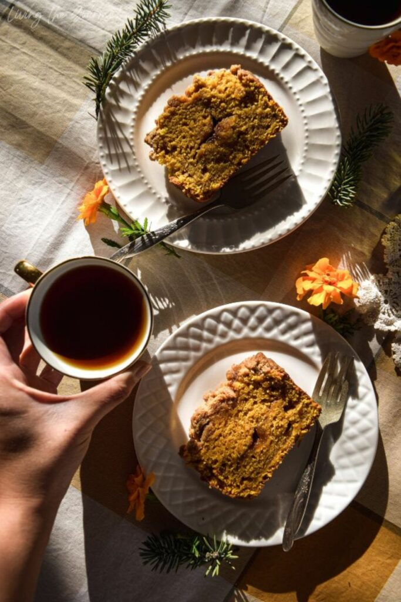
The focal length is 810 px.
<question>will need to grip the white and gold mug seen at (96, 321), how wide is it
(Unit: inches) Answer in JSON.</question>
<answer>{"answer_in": 3.8}</answer>
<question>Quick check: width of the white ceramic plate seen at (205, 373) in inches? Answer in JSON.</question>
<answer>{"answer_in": 8.2}</answer>
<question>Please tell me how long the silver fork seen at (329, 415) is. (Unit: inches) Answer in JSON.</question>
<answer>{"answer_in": 6.8}</answer>
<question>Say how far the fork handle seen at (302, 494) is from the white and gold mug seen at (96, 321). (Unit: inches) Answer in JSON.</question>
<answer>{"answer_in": 8.9}</answer>
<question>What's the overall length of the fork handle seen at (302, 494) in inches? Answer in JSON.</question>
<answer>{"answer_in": 4.3}</answer>
